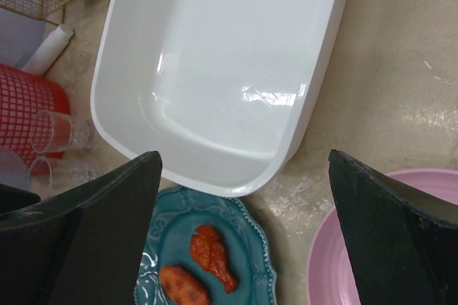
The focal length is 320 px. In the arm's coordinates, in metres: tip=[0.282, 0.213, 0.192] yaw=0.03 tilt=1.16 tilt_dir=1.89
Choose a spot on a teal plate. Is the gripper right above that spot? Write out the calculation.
Teal plate: pixel (183, 208)
Going straight down, the gripper lands at: (346, 170)
Error right in the picture ~ -0.189 m
Error up in the picture ~ -0.041 m
Picture right, in the arm's axes = (cos(yaw), sin(yaw)) = (cos(0.03), sin(0.03)) = (1.000, 0.030)
Picture up, in the arm's axes = (-sin(yaw), cos(yaw)) = (-0.030, 1.000)
Move = error right * picture right + error up * picture up = -0.189 * (1.000, 0.030) + (-0.041) * (-0.030, 1.000) = (-0.188, -0.047) m
Target = tip + move = (0.282, 0.213) + (-0.188, -0.047) = (0.094, 0.166) m
Length of the move = sqrt((-0.188)**2 + (-0.047)**2) = 0.194 m
Lined up (within 0.02 m)? 0.194 >= 0.02, so no
